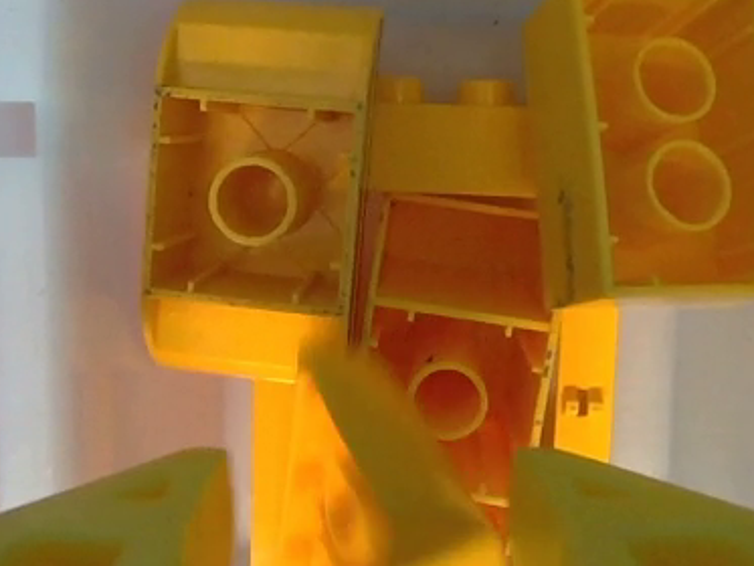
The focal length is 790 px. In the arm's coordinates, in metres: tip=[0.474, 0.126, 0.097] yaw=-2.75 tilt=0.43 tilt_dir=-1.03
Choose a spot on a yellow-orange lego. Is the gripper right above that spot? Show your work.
Yellow-orange lego: at (664, 172)
Spot straight below the gripper: (370, 485)
Offset right in the picture ≈ 0.042 m
Offset up in the picture ≈ 0.036 m
Picture right, in the arm's axes = (cos(yaw), sin(yaw)) = (cos(-2.75), sin(-2.75)) = (-0.924, -0.382)
Picture up, in the arm's axes = (-sin(yaw), cos(yaw)) = (0.382, -0.924)
Move = offset right · picture right + offset up · picture up = 0.042 · (-0.924, -0.382) + 0.036 · (0.382, -0.924) = (-0.025, -0.049) m
Target = tip + move = (0.474, 0.126) + (-0.025, -0.049) = (0.449, 0.077) m
Length of the move = √((-0.025)² + (-0.049)²) = 0.055 m
Lined up (within 0.02 m)? 0.055 ≥ 0.02, so no
